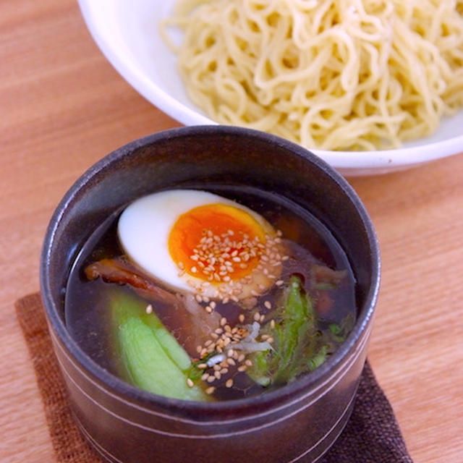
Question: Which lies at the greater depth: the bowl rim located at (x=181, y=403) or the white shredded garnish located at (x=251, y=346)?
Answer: As for the bowl rim located at (x=181, y=403) and the white shredded garnish located at (x=251, y=346), the farther away is the white shredded garnish.

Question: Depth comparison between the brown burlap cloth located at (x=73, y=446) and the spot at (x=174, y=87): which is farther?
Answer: Checking the brown burlap cloth located at (x=73, y=446) against the spot at (x=174, y=87), the farther from the camera turns out to be the spot at (x=174, y=87).

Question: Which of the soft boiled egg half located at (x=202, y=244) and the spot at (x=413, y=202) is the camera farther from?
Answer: Comparing the spot at (x=413, y=202) and the soft boiled egg half located at (x=202, y=244), the more distant object is the spot at (x=413, y=202).

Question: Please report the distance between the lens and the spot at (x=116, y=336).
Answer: The distance between the lens and the spot at (x=116, y=336) is 36.3 centimetres.

